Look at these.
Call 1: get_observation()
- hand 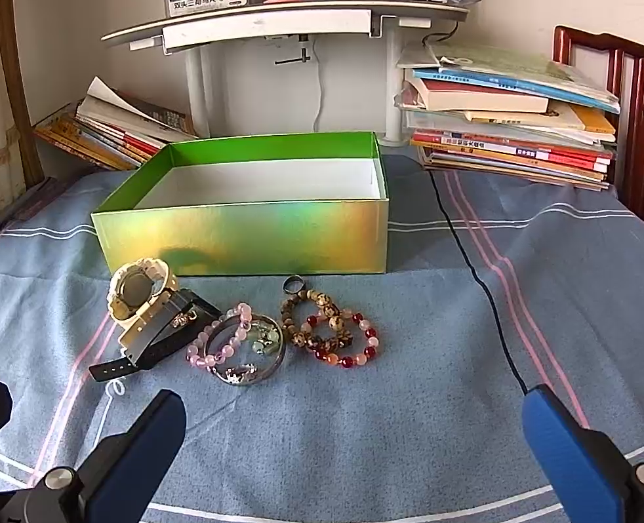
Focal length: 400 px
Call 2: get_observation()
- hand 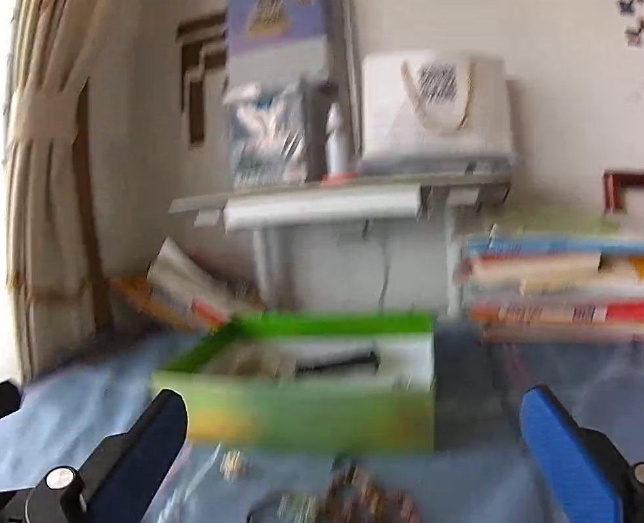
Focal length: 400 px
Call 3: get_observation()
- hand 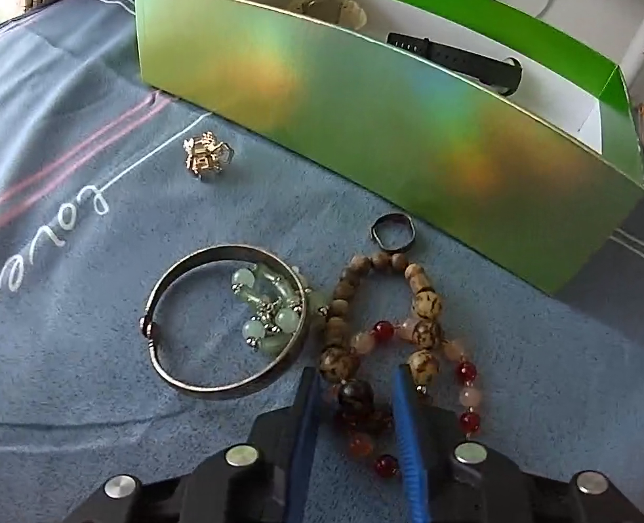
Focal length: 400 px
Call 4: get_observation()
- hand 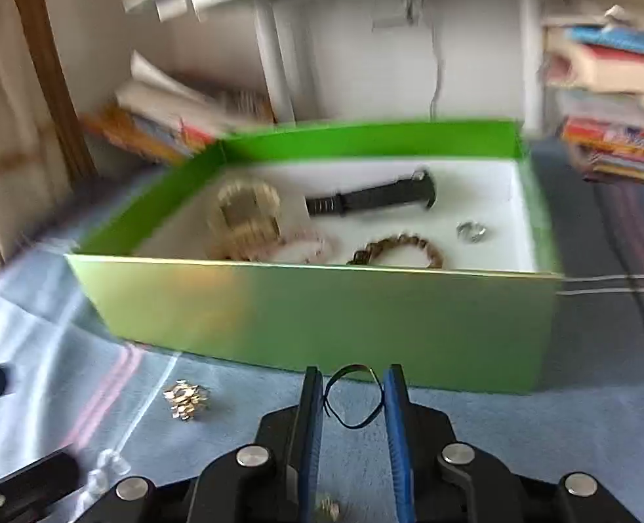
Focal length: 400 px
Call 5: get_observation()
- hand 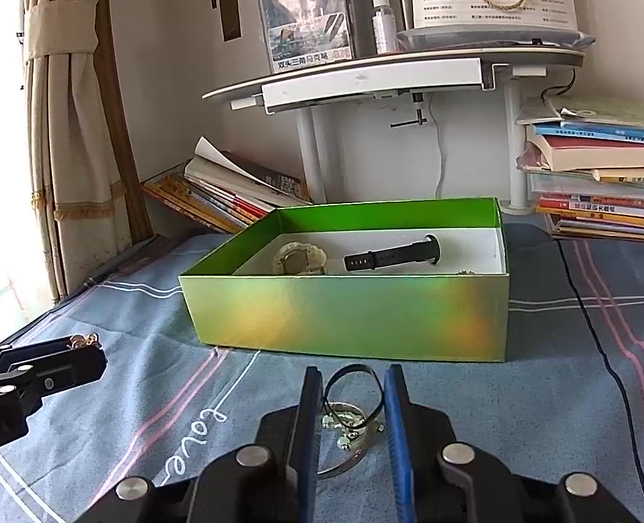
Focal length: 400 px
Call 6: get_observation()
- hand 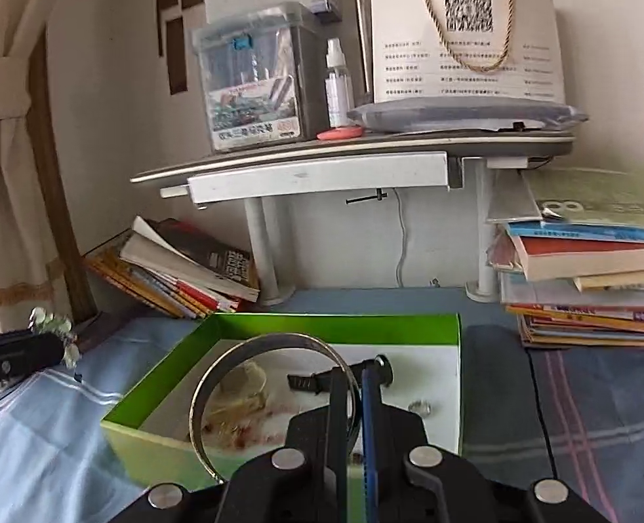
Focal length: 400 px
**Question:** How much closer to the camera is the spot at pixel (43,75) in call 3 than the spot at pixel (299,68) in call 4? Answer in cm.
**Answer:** 31.9

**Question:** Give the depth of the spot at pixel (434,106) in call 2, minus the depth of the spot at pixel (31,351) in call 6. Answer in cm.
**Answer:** 42.0

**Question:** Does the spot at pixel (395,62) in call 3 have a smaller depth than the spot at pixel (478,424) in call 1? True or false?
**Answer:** True

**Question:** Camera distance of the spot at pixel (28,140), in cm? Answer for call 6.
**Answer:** 46.9

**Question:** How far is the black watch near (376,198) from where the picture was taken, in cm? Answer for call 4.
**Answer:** 31.9

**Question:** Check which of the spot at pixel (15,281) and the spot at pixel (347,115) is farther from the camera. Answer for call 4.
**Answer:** spot at pixel (347,115)

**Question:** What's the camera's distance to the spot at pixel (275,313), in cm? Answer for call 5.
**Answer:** 32.4

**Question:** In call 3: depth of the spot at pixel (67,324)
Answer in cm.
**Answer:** 13.2

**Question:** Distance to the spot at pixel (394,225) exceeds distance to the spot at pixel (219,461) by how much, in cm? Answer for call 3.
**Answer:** 10.9

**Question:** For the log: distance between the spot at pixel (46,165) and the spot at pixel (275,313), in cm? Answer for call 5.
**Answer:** 45.7

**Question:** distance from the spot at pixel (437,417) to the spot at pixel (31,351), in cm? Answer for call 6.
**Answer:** 32.1

